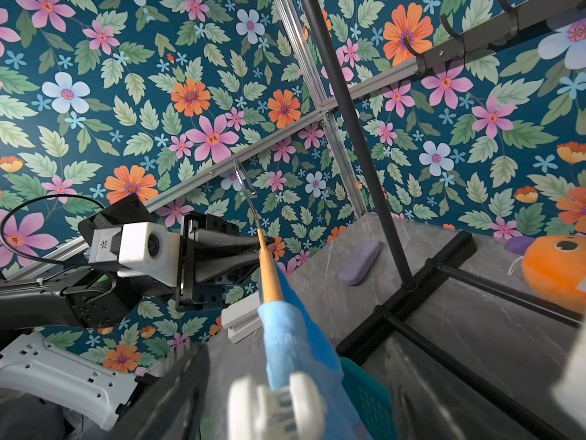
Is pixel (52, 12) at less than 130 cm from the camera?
yes
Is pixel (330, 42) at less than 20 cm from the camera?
no
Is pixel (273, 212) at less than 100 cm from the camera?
yes
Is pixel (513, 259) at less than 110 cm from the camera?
yes
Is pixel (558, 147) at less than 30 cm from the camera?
no
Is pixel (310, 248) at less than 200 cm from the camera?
yes
